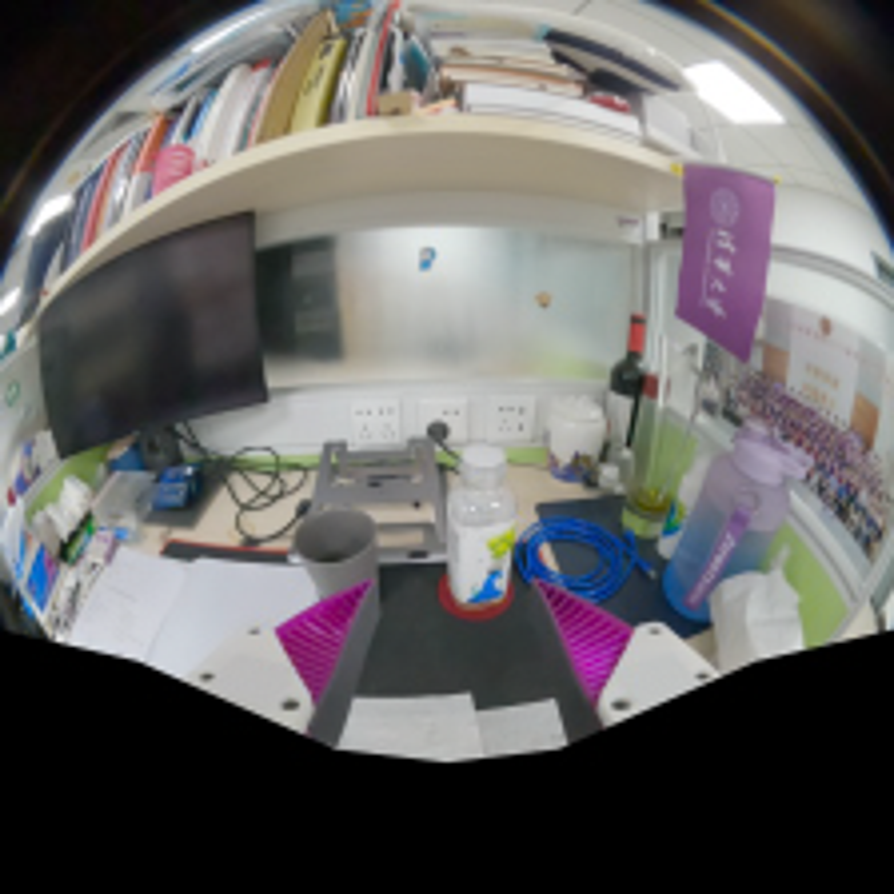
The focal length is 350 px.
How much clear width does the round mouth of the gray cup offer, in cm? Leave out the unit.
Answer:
7.7
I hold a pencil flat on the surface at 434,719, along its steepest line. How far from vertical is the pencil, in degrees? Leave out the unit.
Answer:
89
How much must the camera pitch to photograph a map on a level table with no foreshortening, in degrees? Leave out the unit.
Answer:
62
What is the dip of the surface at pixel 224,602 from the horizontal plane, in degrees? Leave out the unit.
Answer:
0
